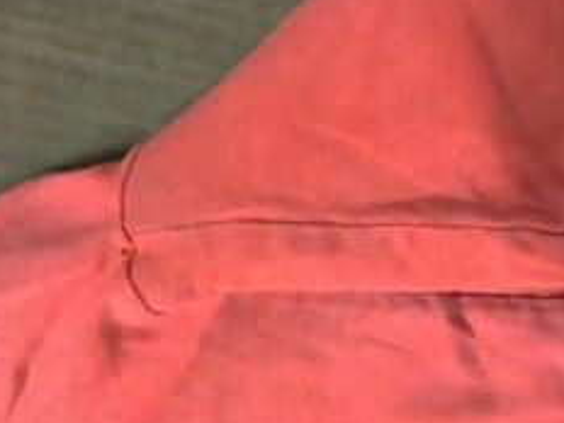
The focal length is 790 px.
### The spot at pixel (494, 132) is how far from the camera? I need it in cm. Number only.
17.4

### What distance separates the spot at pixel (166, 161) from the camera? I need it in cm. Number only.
19.7

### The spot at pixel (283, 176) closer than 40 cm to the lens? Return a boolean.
True

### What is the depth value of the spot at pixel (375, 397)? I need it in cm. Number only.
19.0

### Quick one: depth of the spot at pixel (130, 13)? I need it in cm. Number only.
21.8

